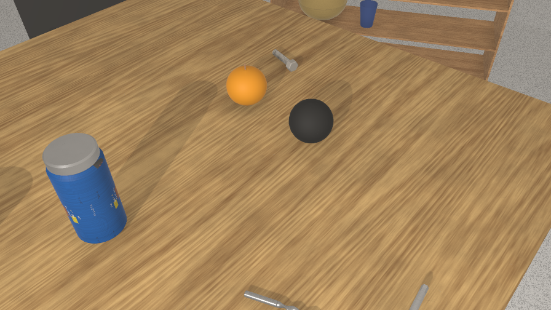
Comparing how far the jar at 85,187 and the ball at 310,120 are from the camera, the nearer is the jar.
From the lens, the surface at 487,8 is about 155.8 centimetres away.
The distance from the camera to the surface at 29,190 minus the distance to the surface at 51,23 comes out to -104.4 centimetres.
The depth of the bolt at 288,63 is 85.1 centimetres.
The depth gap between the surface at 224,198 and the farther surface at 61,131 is 11.6 centimetres.
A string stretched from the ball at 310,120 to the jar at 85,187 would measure 31.2 centimetres.
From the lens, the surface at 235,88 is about 74.6 centimetres away.
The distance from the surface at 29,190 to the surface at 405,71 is 64.7 centimetres.
